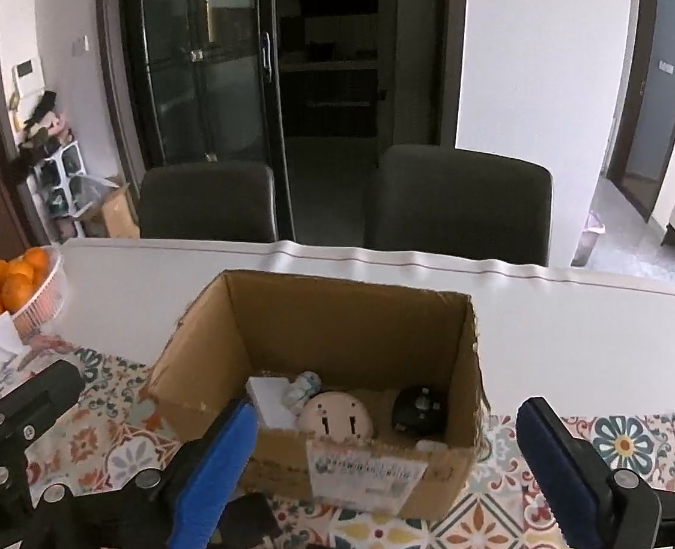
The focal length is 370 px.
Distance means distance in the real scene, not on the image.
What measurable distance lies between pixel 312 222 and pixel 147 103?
116.2cm

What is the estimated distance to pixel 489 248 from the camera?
0.717 m

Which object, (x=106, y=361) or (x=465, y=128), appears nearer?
(x=106, y=361)

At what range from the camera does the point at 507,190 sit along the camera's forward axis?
68.4 centimetres

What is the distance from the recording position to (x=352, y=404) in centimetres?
34.9

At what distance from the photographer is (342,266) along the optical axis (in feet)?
1.959

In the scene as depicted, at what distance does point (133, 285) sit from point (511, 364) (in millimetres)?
630

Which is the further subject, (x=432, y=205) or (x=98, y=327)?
(x=432, y=205)

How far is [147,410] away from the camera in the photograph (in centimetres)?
39.9

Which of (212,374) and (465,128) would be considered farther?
(465,128)

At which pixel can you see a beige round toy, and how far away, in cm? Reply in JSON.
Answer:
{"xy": [339, 414], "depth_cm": 33.7}

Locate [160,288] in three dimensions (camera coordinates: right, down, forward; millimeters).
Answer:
(-308, 20, 591)

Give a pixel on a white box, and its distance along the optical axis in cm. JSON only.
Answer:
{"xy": [269, 399], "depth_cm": 35.8}

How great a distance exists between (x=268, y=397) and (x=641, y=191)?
3687 mm

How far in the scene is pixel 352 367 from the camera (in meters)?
0.382

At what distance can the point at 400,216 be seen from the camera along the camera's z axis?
0.759 metres

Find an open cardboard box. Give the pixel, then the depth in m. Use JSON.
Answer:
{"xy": [345, 321], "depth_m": 0.344}

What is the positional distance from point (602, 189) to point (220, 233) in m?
3.221

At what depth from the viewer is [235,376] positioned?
1.260 feet

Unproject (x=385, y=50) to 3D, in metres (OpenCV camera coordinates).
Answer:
(0.170, -0.942, 1.340)
